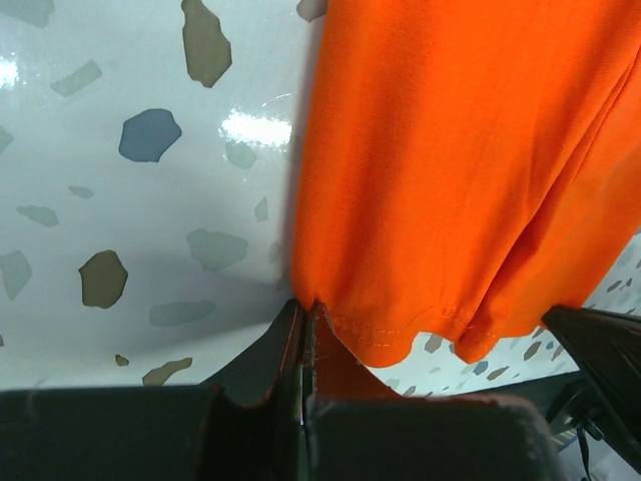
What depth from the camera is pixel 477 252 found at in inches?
6.75

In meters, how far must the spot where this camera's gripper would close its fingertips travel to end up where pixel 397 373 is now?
0.090

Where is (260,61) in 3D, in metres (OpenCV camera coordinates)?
(-0.017, -0.045, 0.097)

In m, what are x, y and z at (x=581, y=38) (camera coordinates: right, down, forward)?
(0.089, -0.071, 0.134)

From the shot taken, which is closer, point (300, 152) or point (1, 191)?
point (1, 191)

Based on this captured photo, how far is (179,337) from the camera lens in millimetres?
135

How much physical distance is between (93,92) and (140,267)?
0.049 m

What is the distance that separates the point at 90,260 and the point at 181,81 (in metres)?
0.055

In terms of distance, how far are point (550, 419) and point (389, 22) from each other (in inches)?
15.25

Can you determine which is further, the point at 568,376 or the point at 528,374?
the point at 568,376

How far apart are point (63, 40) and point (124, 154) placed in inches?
1.03

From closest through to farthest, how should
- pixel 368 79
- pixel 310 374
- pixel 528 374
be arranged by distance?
pixel 310 374, pixel 368 79, pixel 528 374

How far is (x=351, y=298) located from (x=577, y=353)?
6.30 inches

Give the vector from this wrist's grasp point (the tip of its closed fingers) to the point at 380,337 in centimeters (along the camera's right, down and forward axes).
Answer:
(3.1, 1.6, 2.2)

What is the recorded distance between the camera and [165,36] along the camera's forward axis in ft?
0.282

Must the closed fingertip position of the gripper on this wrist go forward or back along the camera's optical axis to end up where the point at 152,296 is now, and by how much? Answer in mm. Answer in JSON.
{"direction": "back", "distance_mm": 27}

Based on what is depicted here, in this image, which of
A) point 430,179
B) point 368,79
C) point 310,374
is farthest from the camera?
point 430,179

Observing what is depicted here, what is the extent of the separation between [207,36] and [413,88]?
5.8cm

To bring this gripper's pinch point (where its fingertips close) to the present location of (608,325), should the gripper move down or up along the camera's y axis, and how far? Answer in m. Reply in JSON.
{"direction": "down", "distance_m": 0.020}

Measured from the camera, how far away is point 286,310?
12.7 cm

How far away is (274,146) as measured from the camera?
111 mm

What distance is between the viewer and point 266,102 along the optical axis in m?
0.103

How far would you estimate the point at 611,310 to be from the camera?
29.5 cm

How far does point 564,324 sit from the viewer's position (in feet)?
0.743

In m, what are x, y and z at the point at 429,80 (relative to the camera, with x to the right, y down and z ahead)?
(0.030, -0.048, 0.115)

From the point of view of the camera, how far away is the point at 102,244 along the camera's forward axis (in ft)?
0.347

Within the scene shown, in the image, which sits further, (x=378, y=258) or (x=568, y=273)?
(x=568, y=273)
